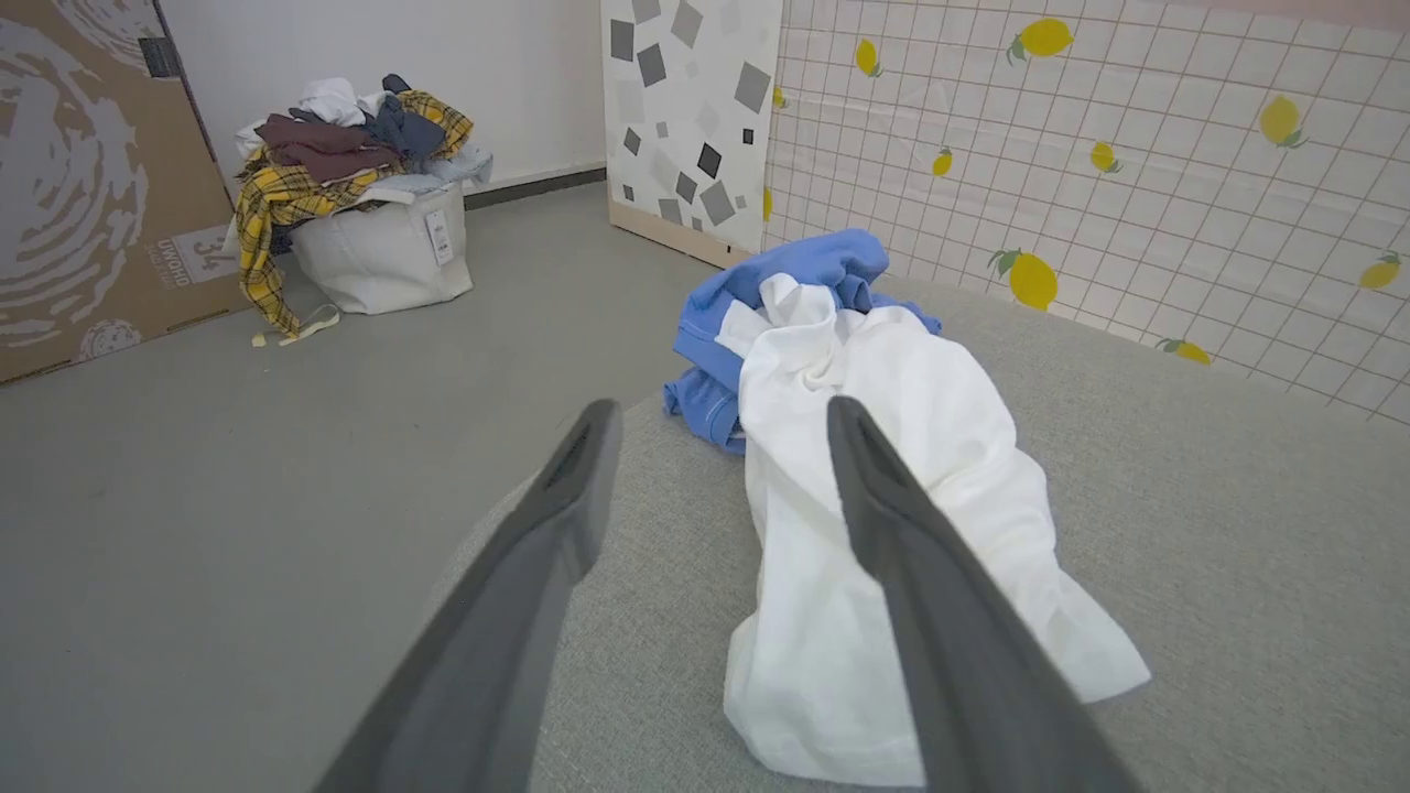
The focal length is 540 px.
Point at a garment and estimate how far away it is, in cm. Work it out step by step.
Pixel: (335, 150)
Edge pixels: (321, 182), (331, 124)
Size in the image = √((331 - 321)² + (182 - 124)²) = 59 px
True size ≈ 10.5 cm
Distance from the camera = focal length × true size / size in the image = 540 × 10.5 / 59 = 96.1 cm
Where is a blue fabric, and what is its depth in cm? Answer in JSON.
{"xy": [839, 262], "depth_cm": 38.0}
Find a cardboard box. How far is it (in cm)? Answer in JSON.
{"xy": [115, 265], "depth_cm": 101.2}
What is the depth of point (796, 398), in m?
0.28
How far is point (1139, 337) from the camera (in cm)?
84.8
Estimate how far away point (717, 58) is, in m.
1.16
